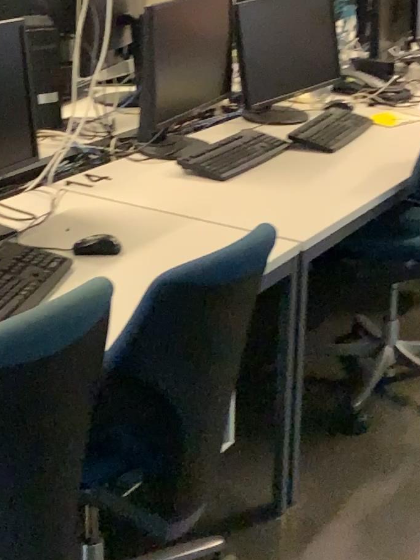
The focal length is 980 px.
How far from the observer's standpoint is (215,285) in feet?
5.35

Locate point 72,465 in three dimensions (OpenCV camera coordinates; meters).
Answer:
(-0.20, 0.26, 1.44)

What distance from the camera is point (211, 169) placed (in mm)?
2819

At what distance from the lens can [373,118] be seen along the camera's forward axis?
135 inches

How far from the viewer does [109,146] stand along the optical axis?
308cm

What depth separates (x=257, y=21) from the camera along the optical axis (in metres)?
3.30

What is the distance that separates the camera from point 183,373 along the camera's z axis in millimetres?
1694

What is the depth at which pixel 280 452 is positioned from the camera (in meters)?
2.55

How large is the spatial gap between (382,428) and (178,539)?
2.82ft

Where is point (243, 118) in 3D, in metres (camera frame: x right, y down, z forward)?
(0.12, -0.56, 3.38)

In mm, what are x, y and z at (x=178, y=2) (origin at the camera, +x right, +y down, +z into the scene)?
(-93, -832, 2896)

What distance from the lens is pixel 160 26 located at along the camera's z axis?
284 centimetres

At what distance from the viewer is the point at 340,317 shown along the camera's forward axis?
11.7 ft
